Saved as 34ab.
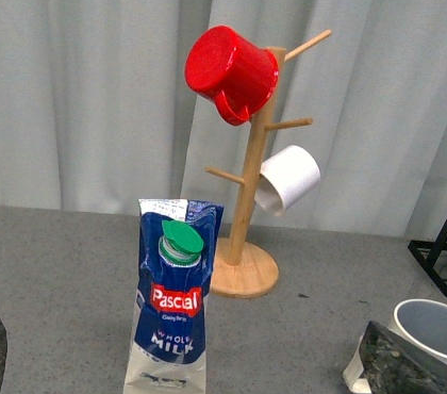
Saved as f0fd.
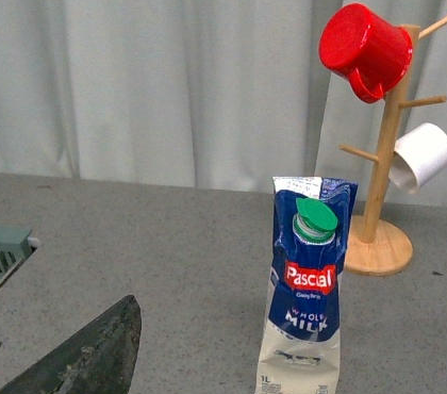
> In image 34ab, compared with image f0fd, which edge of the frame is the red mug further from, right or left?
right
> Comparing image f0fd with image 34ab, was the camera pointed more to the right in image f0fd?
no
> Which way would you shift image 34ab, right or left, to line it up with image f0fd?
right
